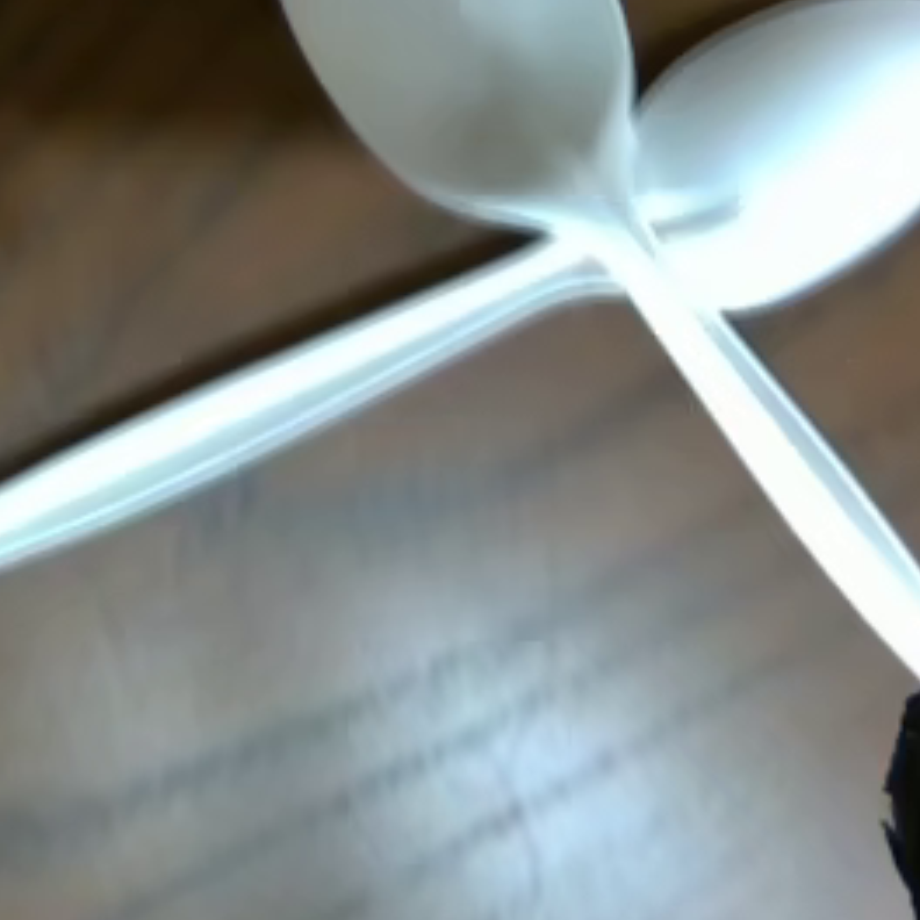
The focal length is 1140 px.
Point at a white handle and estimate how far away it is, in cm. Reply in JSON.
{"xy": [259, 409], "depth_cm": 16.3}
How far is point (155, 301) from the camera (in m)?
0.159
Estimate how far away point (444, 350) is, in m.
0.163
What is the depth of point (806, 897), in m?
0.189
